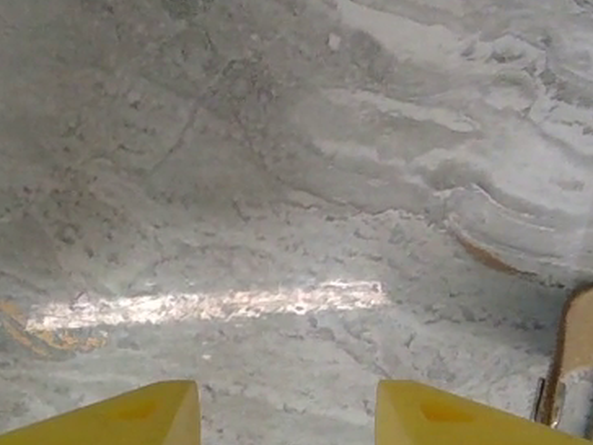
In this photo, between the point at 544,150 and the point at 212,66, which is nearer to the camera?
the point at 212,66

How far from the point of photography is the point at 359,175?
0.416 feet

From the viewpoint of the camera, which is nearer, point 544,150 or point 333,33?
point 333,33

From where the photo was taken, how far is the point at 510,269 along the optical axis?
0.473 ft

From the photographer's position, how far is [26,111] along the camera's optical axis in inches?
4.22

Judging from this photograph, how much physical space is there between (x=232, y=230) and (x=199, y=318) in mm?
20

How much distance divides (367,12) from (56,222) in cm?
6.9

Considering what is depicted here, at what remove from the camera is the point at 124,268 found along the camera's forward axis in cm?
12.2

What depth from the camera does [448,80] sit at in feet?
0.408

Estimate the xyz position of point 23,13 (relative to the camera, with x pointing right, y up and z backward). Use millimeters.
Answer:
(-45, 34, -101)

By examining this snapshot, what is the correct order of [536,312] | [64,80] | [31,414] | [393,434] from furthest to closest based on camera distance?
[536,312] → [31,414] → [64,80] → [393,434]

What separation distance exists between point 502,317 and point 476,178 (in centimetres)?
3.5

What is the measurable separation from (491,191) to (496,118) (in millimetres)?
16

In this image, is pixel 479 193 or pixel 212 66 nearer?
pixel 212 66

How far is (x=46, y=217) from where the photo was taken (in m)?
0.115

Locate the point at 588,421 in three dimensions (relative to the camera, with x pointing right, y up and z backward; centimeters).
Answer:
(7.4, -5.0, -16.6)

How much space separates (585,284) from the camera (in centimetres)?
15.1

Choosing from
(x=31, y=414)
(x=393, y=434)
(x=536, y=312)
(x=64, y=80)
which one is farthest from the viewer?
(x=536, y=312)

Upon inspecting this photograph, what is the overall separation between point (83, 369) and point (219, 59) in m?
0.066

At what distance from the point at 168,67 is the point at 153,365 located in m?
0.060

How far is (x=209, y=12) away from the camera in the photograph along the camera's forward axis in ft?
0.356

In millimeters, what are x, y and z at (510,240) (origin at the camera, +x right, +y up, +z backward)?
(47, -4, -141)

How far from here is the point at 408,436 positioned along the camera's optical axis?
2.90 inches
